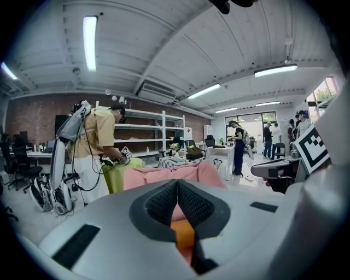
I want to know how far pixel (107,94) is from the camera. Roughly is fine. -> 157 centimetres
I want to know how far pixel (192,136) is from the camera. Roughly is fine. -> 475 centimetres
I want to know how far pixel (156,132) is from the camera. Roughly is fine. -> 308 centimetres
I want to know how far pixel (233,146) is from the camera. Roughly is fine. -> 192 centimetres
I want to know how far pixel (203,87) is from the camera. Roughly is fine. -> 255 centimetres
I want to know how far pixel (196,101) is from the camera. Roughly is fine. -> 398 centimetres
